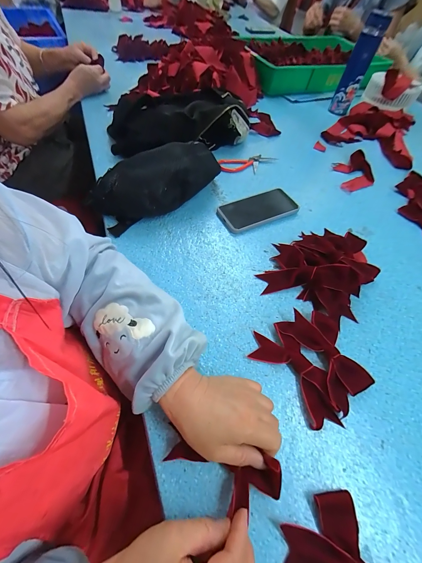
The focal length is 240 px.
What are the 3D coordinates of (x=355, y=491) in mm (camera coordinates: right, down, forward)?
(158, 229, 256)

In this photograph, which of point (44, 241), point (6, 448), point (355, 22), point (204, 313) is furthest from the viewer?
point (355, 22)

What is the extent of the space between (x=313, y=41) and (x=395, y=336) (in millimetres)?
1248

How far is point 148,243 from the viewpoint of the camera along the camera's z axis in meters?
0.431

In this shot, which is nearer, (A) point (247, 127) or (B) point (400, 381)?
(B) point (400, 381)

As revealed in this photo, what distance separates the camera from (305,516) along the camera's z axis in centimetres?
24.2

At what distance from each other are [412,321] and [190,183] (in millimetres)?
435

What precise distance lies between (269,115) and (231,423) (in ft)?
2.730

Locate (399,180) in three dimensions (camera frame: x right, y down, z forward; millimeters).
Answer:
(469, -252, 594)

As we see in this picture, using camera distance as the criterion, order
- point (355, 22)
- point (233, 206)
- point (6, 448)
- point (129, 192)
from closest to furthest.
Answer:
point (6, 448), point (129, 192), point (233, 206), point (355, 22)

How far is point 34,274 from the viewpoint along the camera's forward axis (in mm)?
231

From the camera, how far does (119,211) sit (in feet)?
1.444

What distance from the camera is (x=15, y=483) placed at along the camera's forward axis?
0.170 m

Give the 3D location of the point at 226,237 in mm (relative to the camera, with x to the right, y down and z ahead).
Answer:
(29, -83, 450)

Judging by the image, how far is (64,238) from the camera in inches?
10.14

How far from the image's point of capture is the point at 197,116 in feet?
1.817

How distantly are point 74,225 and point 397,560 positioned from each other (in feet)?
1.575

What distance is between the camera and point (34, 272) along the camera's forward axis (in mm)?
232

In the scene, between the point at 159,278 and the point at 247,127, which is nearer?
the point at 159,278

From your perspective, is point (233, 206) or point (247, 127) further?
point (247, 127)

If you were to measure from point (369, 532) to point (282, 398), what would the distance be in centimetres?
14.1

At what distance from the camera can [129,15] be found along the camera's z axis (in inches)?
46.44

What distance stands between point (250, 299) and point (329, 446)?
0.209m
